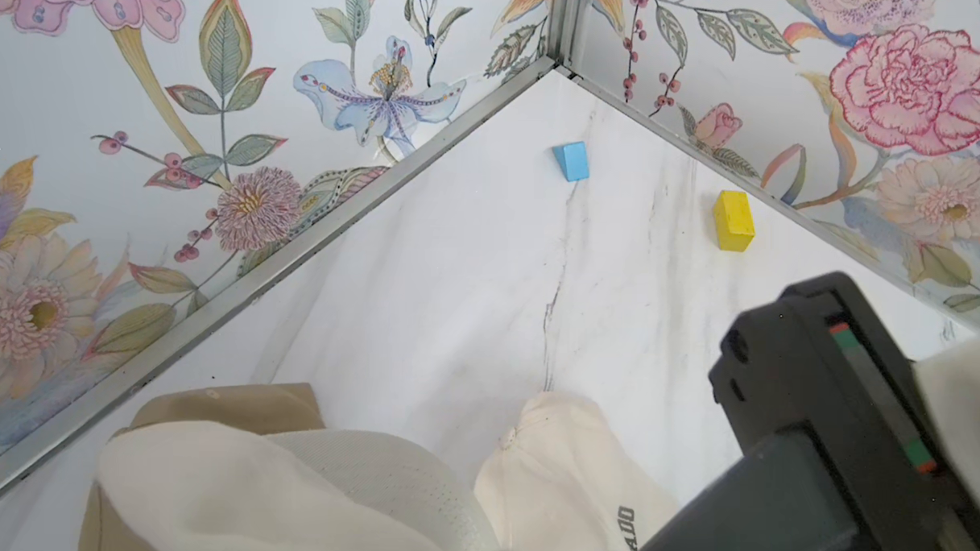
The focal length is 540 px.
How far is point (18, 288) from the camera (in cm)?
38.4
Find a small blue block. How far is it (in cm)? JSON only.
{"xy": [572, 152], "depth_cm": 63.6}
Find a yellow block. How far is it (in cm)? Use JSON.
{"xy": [733, 217], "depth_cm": 61.1}
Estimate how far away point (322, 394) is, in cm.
47.1
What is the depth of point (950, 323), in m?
0.605
